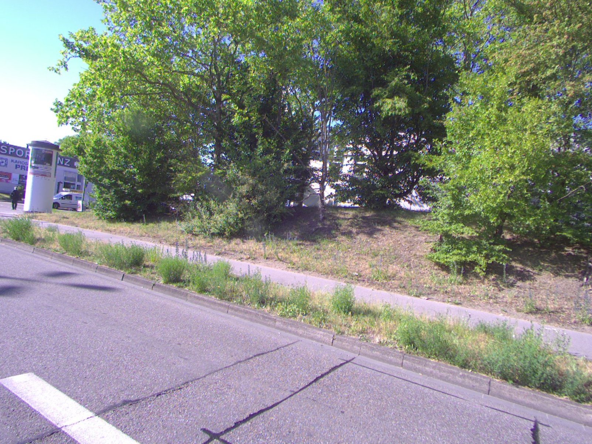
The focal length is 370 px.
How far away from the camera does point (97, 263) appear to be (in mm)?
8588

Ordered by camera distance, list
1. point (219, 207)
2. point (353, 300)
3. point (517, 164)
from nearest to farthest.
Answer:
point (353, 300), point (517, 164), point (219, 207)

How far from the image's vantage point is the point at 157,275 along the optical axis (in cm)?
792

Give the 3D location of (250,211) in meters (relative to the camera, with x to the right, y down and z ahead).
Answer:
(-1.69, -0.38, 13.51)

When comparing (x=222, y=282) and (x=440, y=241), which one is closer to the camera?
(x=222, y=282)

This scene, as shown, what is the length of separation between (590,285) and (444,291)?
341cm

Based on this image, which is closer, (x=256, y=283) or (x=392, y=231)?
(x=256, y=283)

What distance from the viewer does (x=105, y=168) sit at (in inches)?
692

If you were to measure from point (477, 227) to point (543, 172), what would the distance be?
2.78 metres

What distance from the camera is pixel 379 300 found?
7.70 metres

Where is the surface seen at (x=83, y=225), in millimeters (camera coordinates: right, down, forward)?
(-9634, 139, 16551)

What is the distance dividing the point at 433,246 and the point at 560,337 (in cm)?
493

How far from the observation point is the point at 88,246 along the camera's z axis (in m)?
10.7

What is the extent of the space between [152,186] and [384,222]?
10.8 meters

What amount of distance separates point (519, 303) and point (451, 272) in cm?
195

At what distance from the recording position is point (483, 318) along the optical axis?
723 cm

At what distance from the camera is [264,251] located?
12.1 meters

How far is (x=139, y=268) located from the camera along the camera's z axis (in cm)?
840

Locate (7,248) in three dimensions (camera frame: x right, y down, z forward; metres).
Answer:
(-8.11, 0.73, 10.29)

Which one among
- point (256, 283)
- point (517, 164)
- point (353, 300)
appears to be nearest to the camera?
point (353, 300)

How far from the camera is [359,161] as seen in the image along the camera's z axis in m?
14.3

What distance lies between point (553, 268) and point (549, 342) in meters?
4.55

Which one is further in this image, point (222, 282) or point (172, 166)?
point (172, 166)
